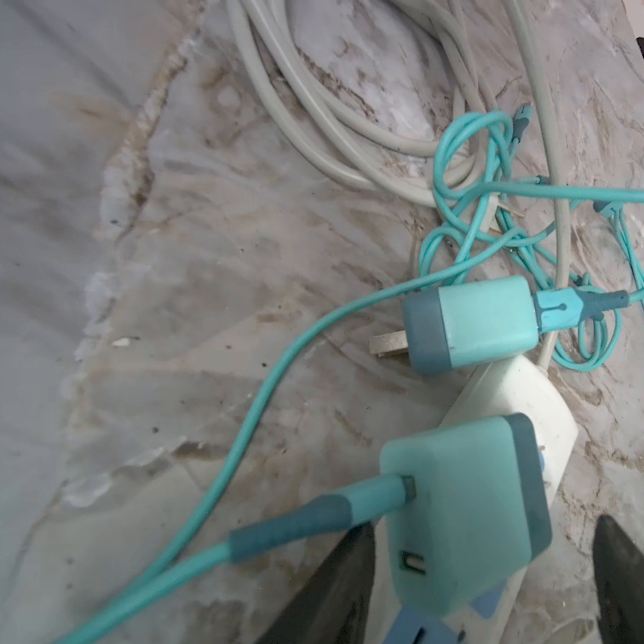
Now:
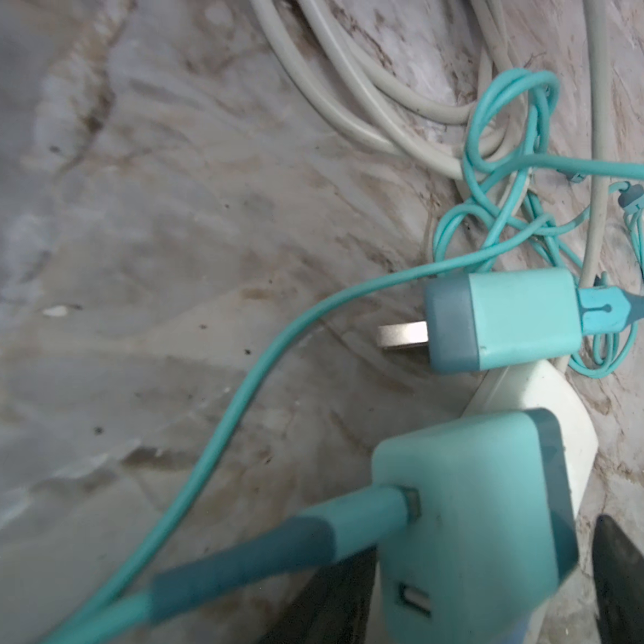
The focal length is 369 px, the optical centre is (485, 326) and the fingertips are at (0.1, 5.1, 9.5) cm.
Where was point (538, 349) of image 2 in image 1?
[498, 347]
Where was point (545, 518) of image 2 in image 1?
[518, 497]
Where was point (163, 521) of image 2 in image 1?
[205, 499]
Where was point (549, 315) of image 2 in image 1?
[508, 317]
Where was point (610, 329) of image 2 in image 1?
[566, 325]
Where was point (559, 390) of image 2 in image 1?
[536, 383]
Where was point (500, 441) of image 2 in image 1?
[480, 437]
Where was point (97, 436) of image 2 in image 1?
[155, 434]
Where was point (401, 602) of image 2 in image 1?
[403, 566]
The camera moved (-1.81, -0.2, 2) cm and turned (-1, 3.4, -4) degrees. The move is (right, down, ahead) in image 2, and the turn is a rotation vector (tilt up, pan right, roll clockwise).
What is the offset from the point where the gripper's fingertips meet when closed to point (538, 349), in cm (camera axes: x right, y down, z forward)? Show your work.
Match in image 1: (498, 347)
Lens distortion: small
With the camera's turn undone = (498, 347) rotated by (1, -3.4, 4) degrees = (475, 341)
Parallax in x = 475 - 538 = -63 px
Pixels from centre = 475 - 485 = -10 px
Depth = (focal length * move right - pixels from centre * move ahead) / parallax = (369 * (-1.81) - (-10) * 2) / (-63) = (-667.89 - (-20)) / (-63) = -647.89 / (-63) = 10.3 cm
Right of the camera = (x - centre x) * depth / focal length = (538 - 485) * 10.3 / 369 = 1.5 cm
Down from the camera = (y - centre y) * depth / focal length = (349 - 326) * 10.3 / 369 = 0.6 cm
Offset = (right, down, depth) - fingertips = (1.5, 0.6, 10.3) - (0.1, 5.1, 9.5) = (1.4, -4.5, 0.8) cm
Between the fingers? no
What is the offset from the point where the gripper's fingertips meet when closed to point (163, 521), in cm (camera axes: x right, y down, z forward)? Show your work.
Match in image 1: (205, 499)
Lens distortion: small
With the camera's turn undone = (205, 499) rotated by (1, -3.4, 4) degrees = (159, 478)
Parallax in y = 478 - 521 = -43 px
Pixels from centre = 478 - 326 = 152 px
Depth = (focal length * move down - pixels from centre * move ahead) / parallax = (369 * (-0.2) - 152 * 2) / (-43) = (-73.8 - 304) / (-43) = -377.8 / (-43) = 8.8 cm
Right of the camera: about -7.7 cm
Down from the camera: about 4.3 cm
Offset = (right, down, depth) - fingertips = (-7.7, 4.3, 8.8) - (0.1, 5.1, 9.5) = (-7.8, -0.8, -0.7) cm
Between the fingers? no
